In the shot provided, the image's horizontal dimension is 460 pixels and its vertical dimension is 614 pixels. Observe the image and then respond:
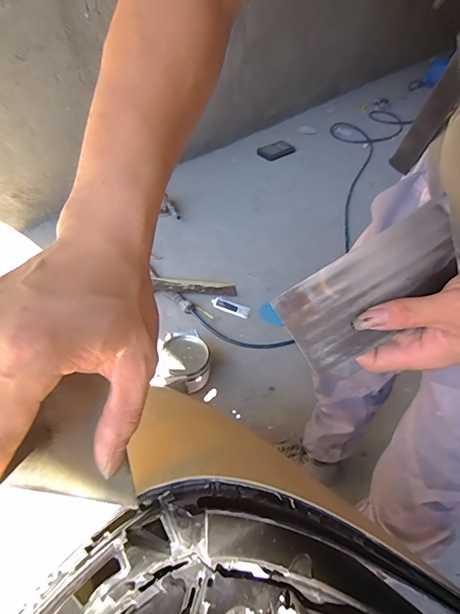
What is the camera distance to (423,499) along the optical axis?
1.644 feet

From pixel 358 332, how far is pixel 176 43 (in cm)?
24.2

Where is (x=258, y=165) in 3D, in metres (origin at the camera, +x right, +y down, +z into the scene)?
(0.153, -0.764, 2.051)

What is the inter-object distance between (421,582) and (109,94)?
38.8cm

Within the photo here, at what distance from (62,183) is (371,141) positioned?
1.874 metres

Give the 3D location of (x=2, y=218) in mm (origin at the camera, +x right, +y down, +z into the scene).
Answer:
(-852, -332, 1422)

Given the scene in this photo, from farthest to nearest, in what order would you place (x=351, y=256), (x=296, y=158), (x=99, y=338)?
(x=296, y=158) → (x=351, y=256) → (x=99, y=338)

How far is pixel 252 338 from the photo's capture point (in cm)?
127.4

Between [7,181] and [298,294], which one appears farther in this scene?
[7,181]

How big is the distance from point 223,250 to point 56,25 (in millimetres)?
942

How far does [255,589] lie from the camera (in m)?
0.253

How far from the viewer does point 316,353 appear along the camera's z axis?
0.298m

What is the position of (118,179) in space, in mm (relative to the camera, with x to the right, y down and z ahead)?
(-66, -75, 224)

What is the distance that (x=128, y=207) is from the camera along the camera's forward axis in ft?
0.722

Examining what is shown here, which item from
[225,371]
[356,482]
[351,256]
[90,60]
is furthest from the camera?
[90,60]

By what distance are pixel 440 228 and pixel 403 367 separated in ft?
0.344

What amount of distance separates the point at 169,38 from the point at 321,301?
0.209 m

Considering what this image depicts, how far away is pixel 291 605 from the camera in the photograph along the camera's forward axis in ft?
0.828

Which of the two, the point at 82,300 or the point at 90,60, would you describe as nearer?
the point at 82,300

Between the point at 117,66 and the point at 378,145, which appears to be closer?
the point at 117,66

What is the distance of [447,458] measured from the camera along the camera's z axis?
1.505ft

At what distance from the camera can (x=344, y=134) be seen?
241.9 centimetres

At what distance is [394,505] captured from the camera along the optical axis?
528 mm
